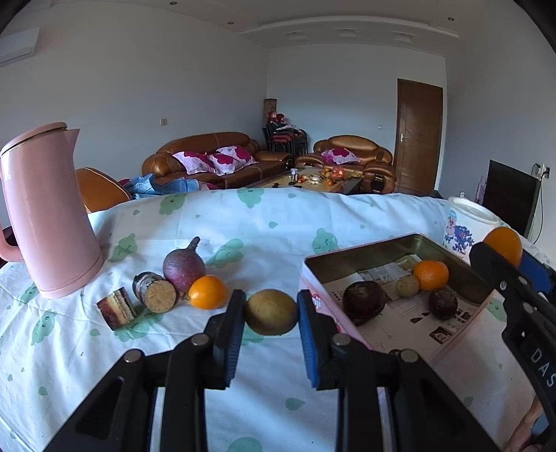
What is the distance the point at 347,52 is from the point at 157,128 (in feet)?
11.944

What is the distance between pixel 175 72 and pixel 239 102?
143.4cm

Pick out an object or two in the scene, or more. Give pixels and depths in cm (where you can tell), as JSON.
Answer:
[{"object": "cloth-covered bench", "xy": [73, 357]}, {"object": "yellow-green fruit", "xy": [271, 312], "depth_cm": 9.9}, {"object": "rectangular metal tin", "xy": [370, 251], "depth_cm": 26.1}]

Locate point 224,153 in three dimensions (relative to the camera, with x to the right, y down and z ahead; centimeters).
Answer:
(-69.1, -96.2, 283.3)

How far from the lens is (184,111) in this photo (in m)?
2.642

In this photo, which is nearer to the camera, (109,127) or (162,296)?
(162,296)

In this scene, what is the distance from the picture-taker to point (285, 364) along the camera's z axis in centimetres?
16.1

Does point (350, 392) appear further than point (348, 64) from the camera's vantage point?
No

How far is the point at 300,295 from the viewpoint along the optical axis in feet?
0.360

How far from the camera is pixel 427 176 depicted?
3550mm

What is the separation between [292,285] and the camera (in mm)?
257

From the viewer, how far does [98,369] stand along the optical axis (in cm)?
12.3

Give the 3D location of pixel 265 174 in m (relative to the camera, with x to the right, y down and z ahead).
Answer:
(-0.157, -0.674, 2.904)

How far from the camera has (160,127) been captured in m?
2.394

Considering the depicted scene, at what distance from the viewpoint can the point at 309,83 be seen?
12.477ft

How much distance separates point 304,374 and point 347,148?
3.901 meters

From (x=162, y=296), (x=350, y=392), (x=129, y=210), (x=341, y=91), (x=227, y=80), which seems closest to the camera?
(x=350, y=392)

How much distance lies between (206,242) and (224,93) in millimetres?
3705
